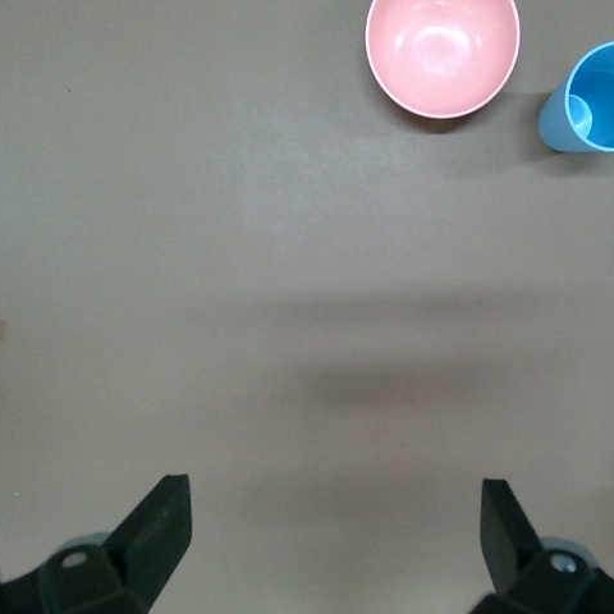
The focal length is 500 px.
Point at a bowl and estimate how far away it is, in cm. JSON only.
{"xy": [441, 56], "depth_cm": 46.8}
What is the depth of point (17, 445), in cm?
54.7
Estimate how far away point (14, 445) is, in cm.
54.7
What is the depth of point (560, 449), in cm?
55.3
